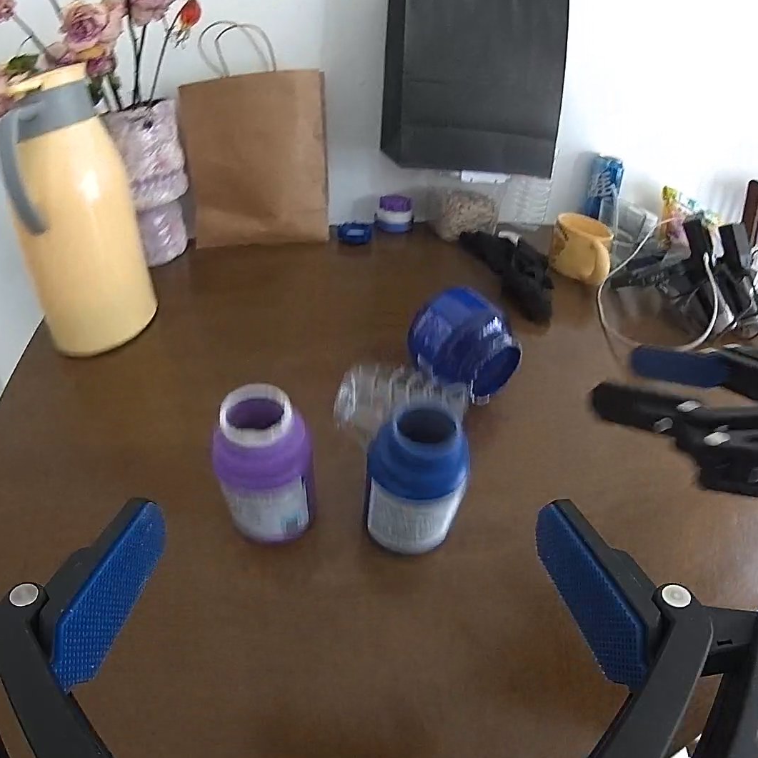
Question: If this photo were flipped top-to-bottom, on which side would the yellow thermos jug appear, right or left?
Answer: left

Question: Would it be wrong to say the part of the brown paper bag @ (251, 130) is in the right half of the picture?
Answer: yes

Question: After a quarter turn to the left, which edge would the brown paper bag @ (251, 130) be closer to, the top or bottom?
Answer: bottom

